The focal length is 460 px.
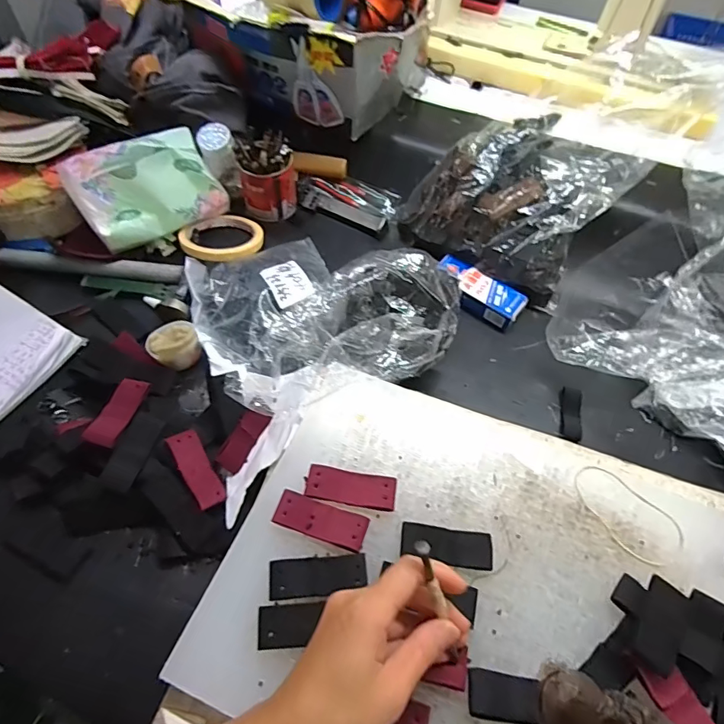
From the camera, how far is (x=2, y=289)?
450 millimetres

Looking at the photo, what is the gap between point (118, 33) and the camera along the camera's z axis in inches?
20.97

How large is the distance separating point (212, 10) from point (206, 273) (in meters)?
0.280

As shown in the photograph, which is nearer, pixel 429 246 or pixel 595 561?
pixel 595 561

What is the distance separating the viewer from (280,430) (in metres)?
0.408

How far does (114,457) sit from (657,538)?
16.83 inches

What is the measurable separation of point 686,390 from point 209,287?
1.608 ft

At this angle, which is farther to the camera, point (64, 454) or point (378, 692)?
point (64, 454)

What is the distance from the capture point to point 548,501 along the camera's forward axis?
14.28 inches

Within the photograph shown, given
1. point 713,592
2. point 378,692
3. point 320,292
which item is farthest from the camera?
point 320,292

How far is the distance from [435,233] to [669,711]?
1.496 ft

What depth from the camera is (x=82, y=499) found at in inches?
15.05

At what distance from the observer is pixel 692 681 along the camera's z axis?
0.961 feet

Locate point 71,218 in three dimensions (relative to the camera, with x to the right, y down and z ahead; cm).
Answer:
(-34.7, -17.1, 55.5)

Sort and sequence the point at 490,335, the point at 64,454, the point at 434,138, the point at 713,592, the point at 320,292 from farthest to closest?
the point at 434,138, the point at 490,335, the point at 320,292, the point at 64,454, the point at 713,592

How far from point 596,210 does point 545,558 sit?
14.83 inches

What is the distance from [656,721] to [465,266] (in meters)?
0.427

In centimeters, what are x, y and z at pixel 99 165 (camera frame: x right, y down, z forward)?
(-27.5, -20.6, 48.7)

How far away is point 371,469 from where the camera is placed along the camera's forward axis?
0.370 m

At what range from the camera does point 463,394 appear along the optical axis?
473 millimetres

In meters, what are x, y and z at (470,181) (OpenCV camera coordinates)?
(0.118, -0.196, 0.504)

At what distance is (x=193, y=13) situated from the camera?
53.0 cm

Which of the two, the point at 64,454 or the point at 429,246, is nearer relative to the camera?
the point at 64,454
